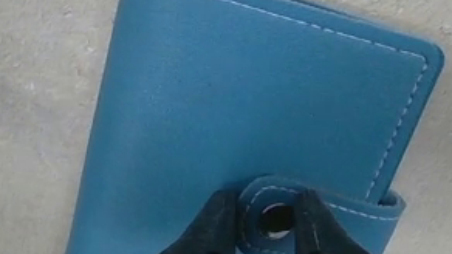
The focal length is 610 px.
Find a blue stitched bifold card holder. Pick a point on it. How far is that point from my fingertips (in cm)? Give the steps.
Where the fingertips would meet: pixel (265, 204), depth ~ 15.0 cm
Blue stitched bifold card holder: pixel (251, 89), depth ~ 14.2 cm
Forward = object depth - fingertip depth = 14.2 - 15.0 = -0.8 cm
Right of the fingertips ~ -0.3 cm
Down from the fingertips ~ -2.8 cm
Straight-line distance = sqrt(forward**2 + right**2 + down**2) = sqrt((-0.8)**2 + (-0.3)**2 + (-2.8)**2) = 2.9 cm
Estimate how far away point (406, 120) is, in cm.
14.8
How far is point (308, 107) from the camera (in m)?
0.145
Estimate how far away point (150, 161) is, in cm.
14.8
